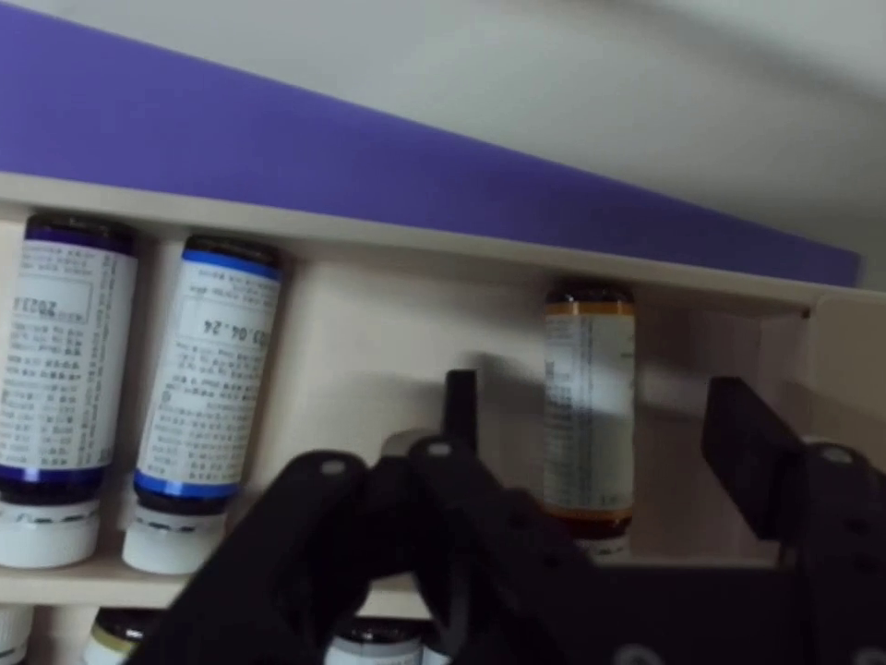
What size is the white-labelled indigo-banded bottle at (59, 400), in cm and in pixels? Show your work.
Actual size ≈ 8.0 cm
Edges: (36, 568), (84, 219)
Apparent size = sqrt((84 - 36)^2 + (568 - 219)^2) = 352 px
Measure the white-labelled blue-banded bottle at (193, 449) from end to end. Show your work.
Actual size ≈ 8.1 cm
Edges: (165, 574), (240, 242)
Apparent size = sqrt((240 - 165)^2 + (574 - 242)^2) = 340 px
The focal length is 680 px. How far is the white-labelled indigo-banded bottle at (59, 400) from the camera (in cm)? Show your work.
Distance from the camera = focal length * actual size / apparent size = 680 * 8.0 / 352 = 15.5 cm
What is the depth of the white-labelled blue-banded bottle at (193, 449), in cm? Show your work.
Distance from the camera = focal length * actual size / apparent size = 680 * 8.1 / 340 = 16.2 cm
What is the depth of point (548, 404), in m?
0.181
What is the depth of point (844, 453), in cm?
12.4
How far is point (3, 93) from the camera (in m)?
0.173
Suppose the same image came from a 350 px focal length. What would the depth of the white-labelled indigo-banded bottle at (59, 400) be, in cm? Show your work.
Distance from the camera = focal length * actual size / apparent size = 350 * 8.0 / 352 = 8.0 cm
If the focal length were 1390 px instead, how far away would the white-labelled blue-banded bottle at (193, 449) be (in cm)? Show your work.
Distance from the camera = focal length * actual size / apparent size = 1390 * 8.1 / 340 = 33.1 cm
